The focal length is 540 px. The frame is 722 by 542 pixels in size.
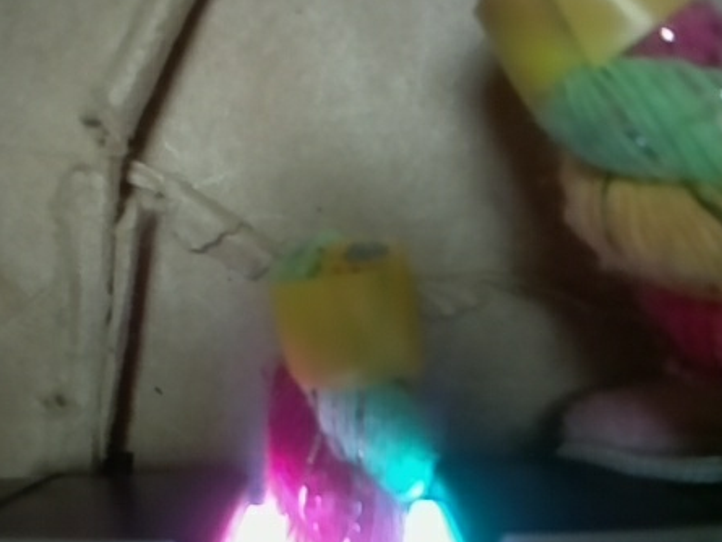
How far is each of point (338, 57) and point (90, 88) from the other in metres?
0.028

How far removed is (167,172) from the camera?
60mm

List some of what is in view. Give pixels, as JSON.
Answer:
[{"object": "multicolored rope", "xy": [343, 453]}]

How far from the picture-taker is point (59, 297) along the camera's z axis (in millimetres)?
60

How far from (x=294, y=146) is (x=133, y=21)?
0.88 inches

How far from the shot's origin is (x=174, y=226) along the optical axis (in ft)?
0.199

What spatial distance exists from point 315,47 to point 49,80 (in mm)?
30

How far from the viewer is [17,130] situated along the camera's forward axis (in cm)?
5.9

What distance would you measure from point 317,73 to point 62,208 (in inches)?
1.29

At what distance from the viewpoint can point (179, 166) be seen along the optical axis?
0.198 ft

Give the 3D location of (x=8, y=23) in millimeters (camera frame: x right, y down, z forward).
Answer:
(-40, -29, 58)

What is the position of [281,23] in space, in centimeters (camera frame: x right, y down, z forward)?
(-0.9, -2.7, 5.9)

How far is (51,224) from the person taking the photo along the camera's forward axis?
0.060m

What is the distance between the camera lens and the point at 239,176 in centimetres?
6.1

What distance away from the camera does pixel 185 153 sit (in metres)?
0.060
